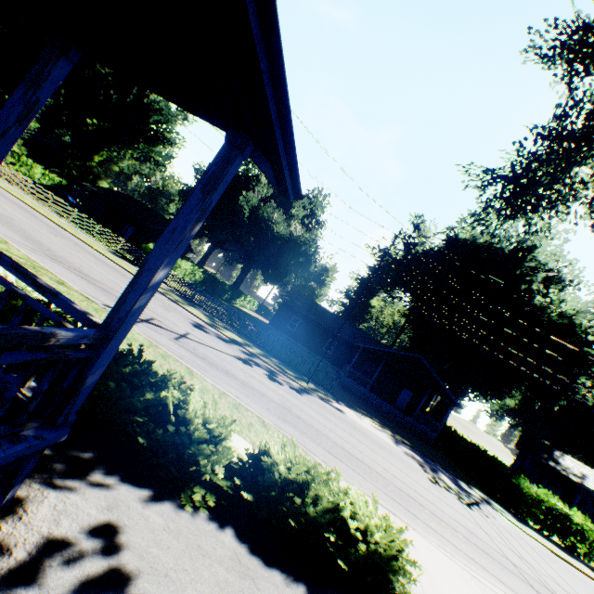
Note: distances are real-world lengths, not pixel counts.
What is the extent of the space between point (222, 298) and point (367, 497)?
118 ft

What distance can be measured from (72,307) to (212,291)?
3535 cm

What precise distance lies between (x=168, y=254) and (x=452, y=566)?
9827 mm

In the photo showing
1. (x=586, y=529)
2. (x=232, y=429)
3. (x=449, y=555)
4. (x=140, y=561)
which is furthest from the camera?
(x=586, y=529)

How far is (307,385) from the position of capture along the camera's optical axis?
1855 cm

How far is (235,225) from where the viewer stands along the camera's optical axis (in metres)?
44.1

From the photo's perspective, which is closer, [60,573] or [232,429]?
[60,573]

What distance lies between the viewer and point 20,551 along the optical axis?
273 centimetres

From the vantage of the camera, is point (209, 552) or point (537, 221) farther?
point (537, 221)

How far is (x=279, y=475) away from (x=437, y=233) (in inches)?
2371

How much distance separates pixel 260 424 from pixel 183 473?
3.97 meters

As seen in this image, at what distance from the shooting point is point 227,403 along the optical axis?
27.9 feet

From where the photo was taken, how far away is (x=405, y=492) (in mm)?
10625

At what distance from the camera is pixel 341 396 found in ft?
75.9

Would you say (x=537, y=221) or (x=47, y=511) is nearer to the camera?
(x=47, y=511)

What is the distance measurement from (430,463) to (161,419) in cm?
1899

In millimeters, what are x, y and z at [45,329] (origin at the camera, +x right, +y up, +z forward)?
(-1922, -245, 2273)

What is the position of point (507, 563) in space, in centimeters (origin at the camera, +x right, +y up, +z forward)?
(703, -893, 994)

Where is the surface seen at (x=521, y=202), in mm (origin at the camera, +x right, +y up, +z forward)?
(9799, 4118, 12984)

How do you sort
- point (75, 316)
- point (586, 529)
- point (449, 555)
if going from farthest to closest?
point (586, 529)
point (449, 555)
point (75, 316)

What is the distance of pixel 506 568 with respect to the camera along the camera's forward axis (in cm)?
949

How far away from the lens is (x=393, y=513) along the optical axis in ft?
27.2

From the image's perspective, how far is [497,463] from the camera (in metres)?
22.4
